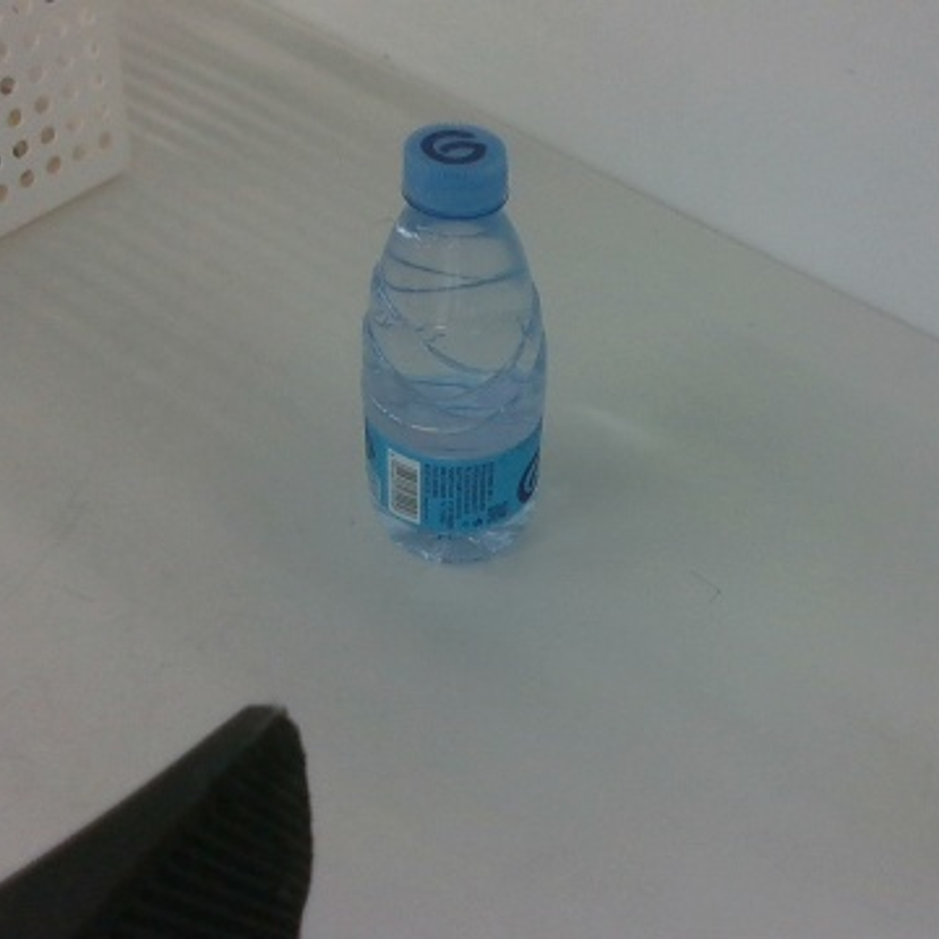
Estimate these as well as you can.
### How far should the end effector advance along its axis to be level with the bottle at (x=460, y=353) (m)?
0.269m.

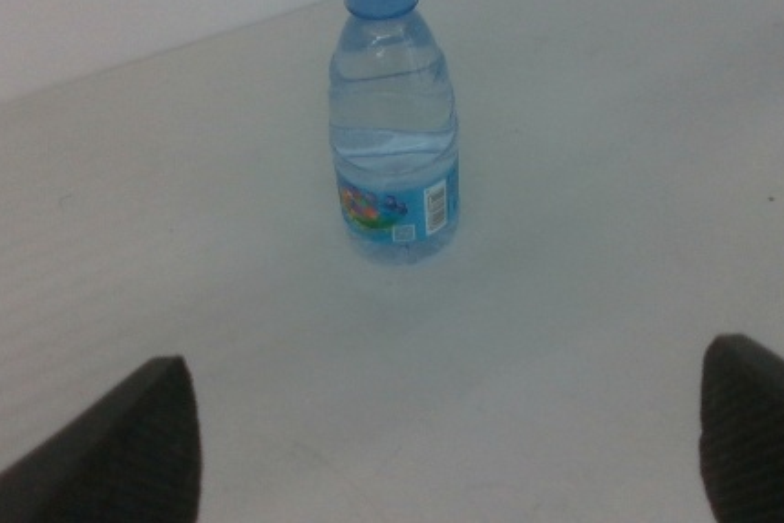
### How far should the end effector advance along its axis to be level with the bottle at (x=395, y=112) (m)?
0.274m.

